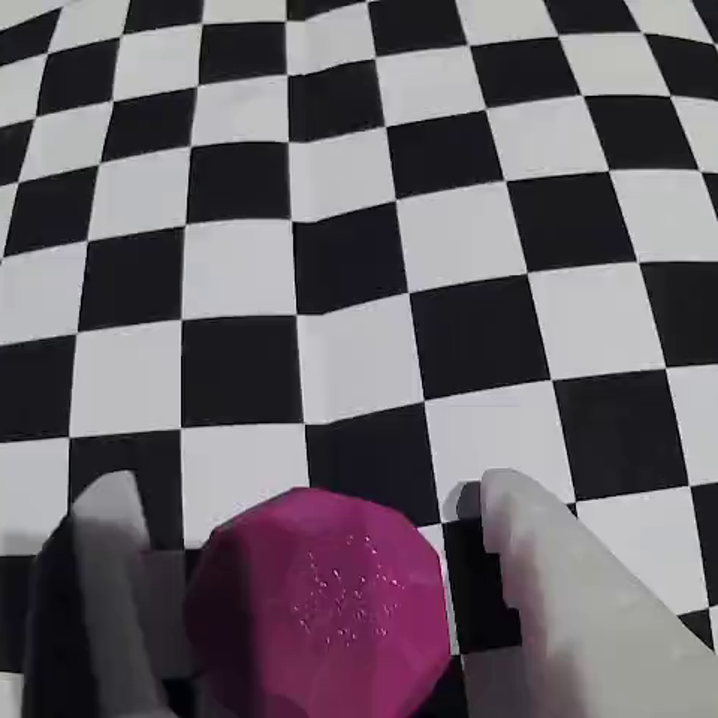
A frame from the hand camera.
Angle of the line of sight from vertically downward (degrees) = 27
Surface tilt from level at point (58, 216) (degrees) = 0
